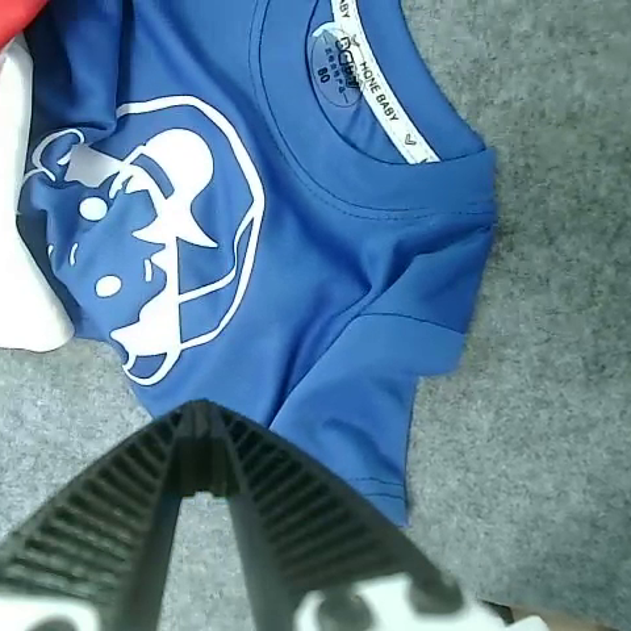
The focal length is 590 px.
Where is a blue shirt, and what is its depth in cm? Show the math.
Pixel: (259, 191)
Endpoints: (27, 244), (483, 265)
Size in pixels = sqrt((483 - 27)^2 + (265 - 244)^2) = 456 px
Actual size: about 18.7 cm
Depth = focal length * actual size / size in pixels = 590 * 18.7 / 456 = 24.2 cm
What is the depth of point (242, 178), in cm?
24.2
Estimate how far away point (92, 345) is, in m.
0.28
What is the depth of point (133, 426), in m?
0.28
